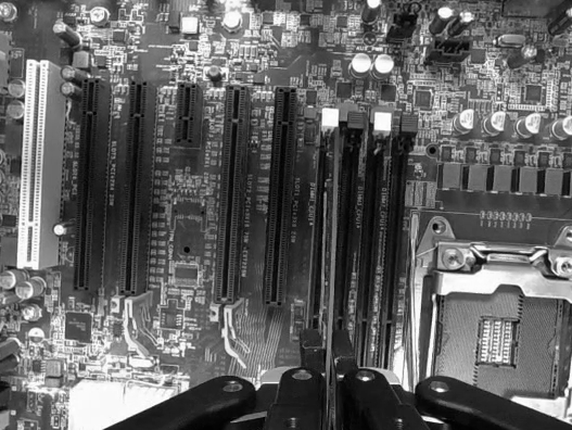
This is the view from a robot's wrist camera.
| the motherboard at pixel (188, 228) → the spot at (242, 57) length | 78 mm. |
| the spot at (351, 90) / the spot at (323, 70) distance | 15 mm. |
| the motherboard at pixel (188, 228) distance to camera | 186 mm. |
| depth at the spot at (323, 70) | 183 mm. |
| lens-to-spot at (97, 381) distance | 187 mm. |
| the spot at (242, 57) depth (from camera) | 184 mm. |
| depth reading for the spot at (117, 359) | 188 mm. |
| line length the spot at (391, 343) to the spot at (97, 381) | 130 mm. |
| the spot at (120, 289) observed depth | 178 mm. |
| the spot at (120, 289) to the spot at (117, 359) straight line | 35 mm. |
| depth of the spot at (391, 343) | 179 mm. |
